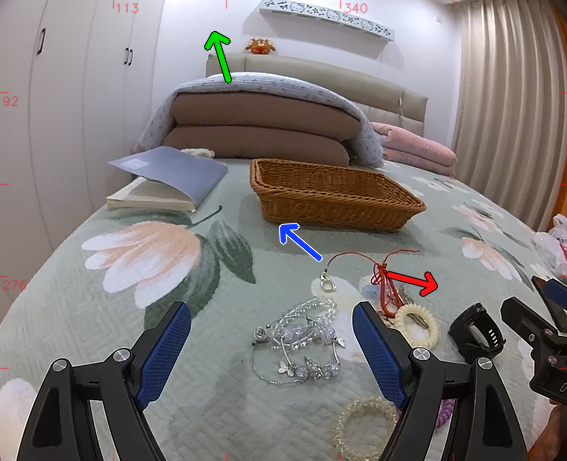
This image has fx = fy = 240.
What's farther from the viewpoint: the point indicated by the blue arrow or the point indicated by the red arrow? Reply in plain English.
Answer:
Given the point indicated by the blue arrow and the point indicated by the red arrow, the farther one from the lens is the point indicated by the blue arrow.
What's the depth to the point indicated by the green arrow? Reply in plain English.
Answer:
The range from the camera to the point indicated by the green arrow is 4.8 feet.
